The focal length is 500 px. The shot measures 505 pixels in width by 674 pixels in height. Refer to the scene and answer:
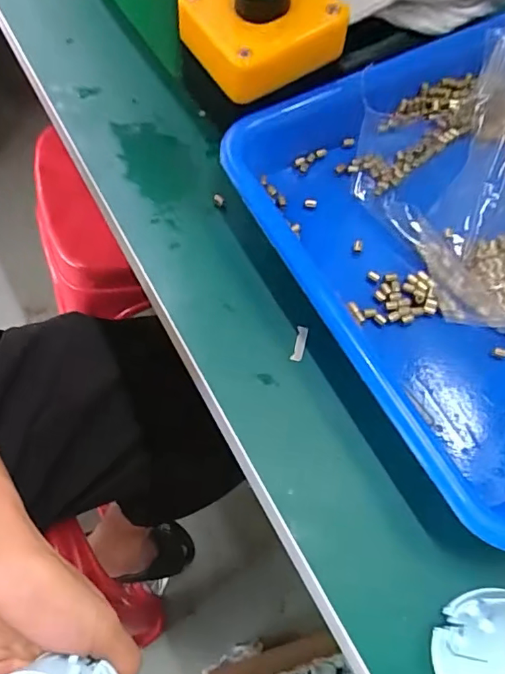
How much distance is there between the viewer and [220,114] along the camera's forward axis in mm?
330

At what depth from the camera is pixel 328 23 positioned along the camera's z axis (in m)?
0.293

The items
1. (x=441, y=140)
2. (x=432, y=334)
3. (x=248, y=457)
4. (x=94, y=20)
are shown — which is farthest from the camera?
(x=94, y=20)

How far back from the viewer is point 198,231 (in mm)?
288

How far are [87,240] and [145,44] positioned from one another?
1.023 feet

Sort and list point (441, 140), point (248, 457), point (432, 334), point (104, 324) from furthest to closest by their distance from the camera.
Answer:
1. point (104, 324)
2. point (441, 140)
3. point (432, 334)
4. point (248, 457)

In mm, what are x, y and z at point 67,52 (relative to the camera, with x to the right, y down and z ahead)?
(-126, -178, 355)

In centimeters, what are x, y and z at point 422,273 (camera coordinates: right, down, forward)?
(8.2, -2.6, 27.8)

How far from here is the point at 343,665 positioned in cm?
75.8

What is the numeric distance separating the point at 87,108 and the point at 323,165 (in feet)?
0.498

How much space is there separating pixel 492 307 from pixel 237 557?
741mm

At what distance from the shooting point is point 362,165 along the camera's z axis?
314mm

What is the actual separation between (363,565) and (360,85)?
256mm

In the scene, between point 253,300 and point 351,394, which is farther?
point 253,300

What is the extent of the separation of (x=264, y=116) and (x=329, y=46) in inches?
1.77

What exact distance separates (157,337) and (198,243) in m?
0.168

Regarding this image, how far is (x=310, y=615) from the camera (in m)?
0.811

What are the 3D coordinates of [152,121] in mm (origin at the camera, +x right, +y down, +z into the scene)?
(-66, -124, 330)

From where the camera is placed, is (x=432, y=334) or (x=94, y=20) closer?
(x=432, y=334)

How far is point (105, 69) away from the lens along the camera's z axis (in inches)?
13.61

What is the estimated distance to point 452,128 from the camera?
0.334 meters

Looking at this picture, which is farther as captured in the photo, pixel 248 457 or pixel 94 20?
pixel 94 20

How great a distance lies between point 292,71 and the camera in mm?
295
